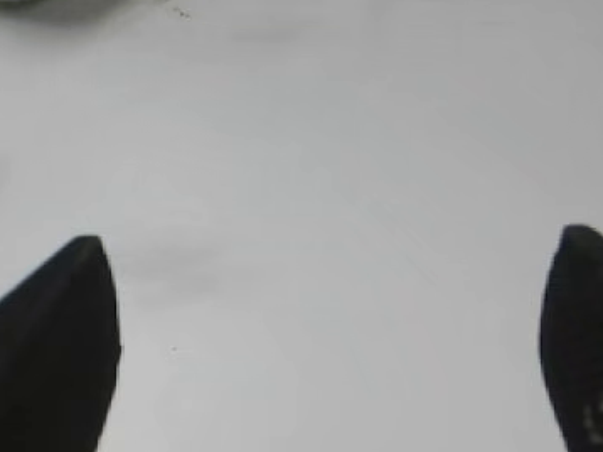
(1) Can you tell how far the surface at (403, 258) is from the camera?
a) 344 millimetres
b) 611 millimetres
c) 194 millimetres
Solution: a)
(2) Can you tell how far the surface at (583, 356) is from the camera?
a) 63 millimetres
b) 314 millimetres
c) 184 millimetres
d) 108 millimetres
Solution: d)
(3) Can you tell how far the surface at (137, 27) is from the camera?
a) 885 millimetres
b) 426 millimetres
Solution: b)
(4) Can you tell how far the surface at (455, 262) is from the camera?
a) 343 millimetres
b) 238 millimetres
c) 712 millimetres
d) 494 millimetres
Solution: a)
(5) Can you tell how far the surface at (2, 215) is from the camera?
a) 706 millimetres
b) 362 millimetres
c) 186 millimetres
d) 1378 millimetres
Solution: b)
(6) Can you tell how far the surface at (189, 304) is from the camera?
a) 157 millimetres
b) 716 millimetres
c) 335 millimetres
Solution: c)
